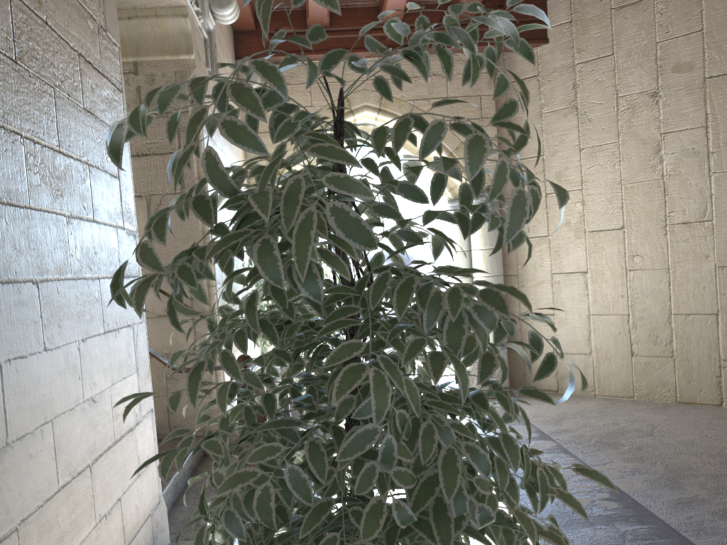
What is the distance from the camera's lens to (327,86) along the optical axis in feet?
3.11

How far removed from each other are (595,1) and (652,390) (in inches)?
121

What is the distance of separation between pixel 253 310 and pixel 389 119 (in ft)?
15.4

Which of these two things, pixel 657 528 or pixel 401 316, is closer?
pixel 401 316

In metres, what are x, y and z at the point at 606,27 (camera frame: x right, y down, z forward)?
(1.89, -2.13, 4.88)

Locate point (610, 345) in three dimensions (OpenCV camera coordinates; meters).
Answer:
(1.99, 0.36, 5.08)

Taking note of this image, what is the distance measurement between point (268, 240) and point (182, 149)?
0.31m

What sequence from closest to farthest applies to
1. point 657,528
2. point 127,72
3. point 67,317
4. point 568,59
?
point 67,317
point 657,528
point 127,72
point 568,59

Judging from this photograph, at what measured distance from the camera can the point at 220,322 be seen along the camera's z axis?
43.5 inches

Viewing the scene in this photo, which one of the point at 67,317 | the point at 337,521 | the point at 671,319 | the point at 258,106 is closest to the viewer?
the point at 258,106

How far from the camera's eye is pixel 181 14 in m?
3.05

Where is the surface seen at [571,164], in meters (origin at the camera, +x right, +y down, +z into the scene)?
(1.70, -1.12, 5.15)

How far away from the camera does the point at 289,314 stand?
33.7 inches

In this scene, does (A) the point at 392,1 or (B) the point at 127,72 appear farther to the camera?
(A) the point at 392,1

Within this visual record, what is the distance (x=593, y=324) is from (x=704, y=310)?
2.72 feet

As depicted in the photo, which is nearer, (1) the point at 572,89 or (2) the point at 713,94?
(2) the point at 713,94

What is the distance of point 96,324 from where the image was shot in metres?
1.50

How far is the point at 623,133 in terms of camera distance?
4.87 m

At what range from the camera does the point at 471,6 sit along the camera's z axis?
38.7 inches

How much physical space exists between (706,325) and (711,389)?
474 mm

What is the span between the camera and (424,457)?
30.6 inches

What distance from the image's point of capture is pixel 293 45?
16.6 feet

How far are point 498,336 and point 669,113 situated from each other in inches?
170
